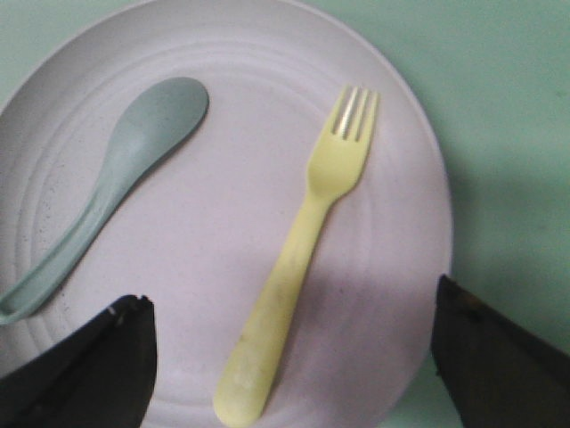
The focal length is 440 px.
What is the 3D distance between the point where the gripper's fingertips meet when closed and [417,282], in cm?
8.0

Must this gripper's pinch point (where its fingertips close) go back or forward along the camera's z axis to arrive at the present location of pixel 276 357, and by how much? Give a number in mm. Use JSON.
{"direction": "forward", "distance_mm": 71}

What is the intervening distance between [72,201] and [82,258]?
29mm

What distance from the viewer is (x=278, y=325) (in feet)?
0.632

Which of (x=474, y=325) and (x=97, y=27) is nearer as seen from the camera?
(x=474, y=325)

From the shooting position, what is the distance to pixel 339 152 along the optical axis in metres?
0.207

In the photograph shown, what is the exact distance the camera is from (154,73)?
0.230m

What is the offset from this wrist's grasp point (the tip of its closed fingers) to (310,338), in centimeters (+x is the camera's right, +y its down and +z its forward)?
(0.9, 2.8, 7.8)

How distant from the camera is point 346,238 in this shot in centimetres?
20.5

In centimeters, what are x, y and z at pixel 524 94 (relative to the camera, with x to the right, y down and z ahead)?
(11.4, -5.2, 20.9)

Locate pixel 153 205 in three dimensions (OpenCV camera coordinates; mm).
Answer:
(-64, 1, 220)

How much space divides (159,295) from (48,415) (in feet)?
0.461

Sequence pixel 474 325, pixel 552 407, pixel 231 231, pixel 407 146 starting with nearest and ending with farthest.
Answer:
pixel 552 407
pixel 474 325
pixel 407 146
pixel 231 231

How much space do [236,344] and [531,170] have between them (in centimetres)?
15.3

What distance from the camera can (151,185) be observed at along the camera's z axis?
0.222m

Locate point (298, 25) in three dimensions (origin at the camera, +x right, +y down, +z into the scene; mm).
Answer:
(8, -85, 210)

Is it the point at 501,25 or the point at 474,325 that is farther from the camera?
the point at 501,25

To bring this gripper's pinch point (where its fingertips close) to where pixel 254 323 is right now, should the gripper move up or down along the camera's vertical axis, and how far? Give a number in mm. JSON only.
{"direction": "down", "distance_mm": 21}

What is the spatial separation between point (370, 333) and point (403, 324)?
0.015 metres

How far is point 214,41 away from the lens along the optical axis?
0.738 ft

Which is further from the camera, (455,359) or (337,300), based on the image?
(337,300)

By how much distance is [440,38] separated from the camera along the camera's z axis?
0.726 feet

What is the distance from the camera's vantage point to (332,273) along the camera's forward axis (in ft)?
0.663

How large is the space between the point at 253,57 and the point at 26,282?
6.09 inches

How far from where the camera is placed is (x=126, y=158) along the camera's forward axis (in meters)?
0.215

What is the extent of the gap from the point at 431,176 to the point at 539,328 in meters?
0.078

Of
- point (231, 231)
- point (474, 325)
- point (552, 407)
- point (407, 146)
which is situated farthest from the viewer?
point (231, 231)
